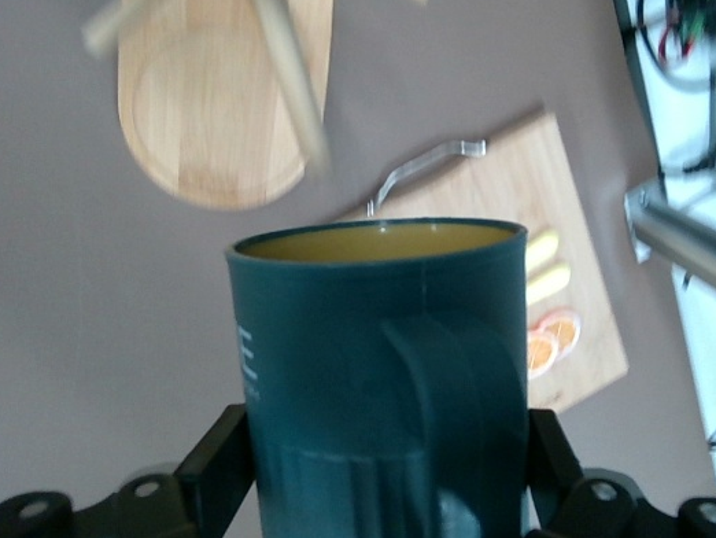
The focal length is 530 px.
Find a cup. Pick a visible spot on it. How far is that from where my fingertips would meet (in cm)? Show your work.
Where the fingertips would meet: pixel (390, 444), depth ≈ 16.4 cm
Cup: pixel (379, 361), depth ≈ 10.4 cm
Ahead = object depth − fingertip depth = 10.4 − 16.4 = -6.0 cm
Right of the fingertips ≈ 0.2 cm
Down from the fingertips ≈ -3.9 cm
Distance = √(ahead² + right² + down²) = √((-6.0)² + 0.2² + (-3.9)²) = 7.2 cm
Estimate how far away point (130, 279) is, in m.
0.414
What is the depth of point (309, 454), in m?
0.111
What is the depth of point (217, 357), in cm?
46.3
